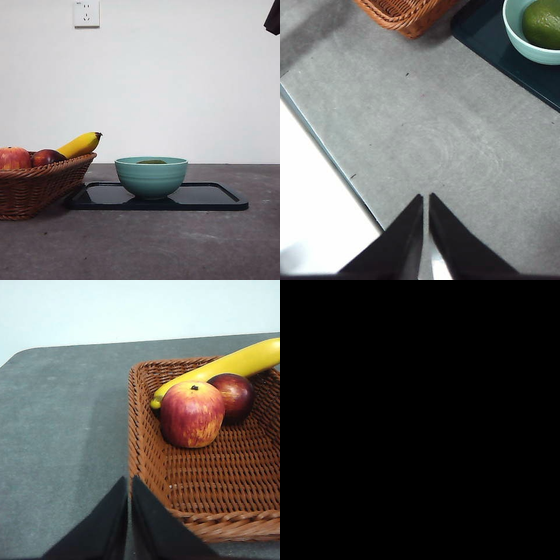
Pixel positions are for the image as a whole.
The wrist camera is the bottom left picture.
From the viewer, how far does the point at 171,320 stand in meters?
0.67

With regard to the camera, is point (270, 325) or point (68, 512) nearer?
point (68, 512)

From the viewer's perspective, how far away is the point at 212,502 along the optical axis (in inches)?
9.82

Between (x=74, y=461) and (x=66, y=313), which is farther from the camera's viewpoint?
(x=66, y=313)

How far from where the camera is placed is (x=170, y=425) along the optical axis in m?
0.29

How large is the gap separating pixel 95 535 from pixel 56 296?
0.66 m

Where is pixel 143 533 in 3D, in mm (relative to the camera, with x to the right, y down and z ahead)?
(1, 36, 85)

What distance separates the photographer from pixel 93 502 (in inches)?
10.19

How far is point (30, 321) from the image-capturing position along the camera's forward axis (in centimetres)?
64.2

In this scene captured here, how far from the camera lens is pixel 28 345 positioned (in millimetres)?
670

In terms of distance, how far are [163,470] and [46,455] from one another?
0.15 meters

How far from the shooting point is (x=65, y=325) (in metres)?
0.65

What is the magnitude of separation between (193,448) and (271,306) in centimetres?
54.3

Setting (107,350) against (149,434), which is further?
(107,350)

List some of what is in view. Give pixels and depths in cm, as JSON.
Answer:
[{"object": "wicker basket", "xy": [143, 455], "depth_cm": 22.1}]

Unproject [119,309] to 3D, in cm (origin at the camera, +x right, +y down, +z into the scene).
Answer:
(-5.0, -26.8, 64.3)

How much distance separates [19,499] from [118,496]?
206 mm

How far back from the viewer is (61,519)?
0.24m
